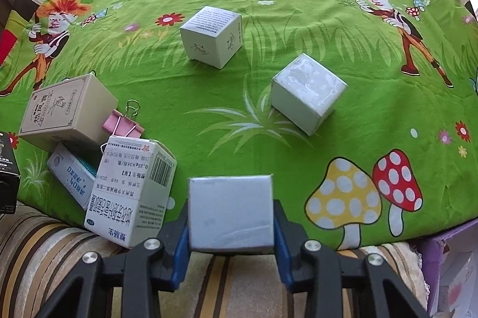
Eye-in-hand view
If air were blown at the pink binder clip from the outside inward toward the photo's middle, which way would the pink binder clip be pushed, right or left? Right
If the robot pushed the pink binder clip sideways toward the printed white cube at (211, 37), would it push to the right or left, as seen by the camera? Right
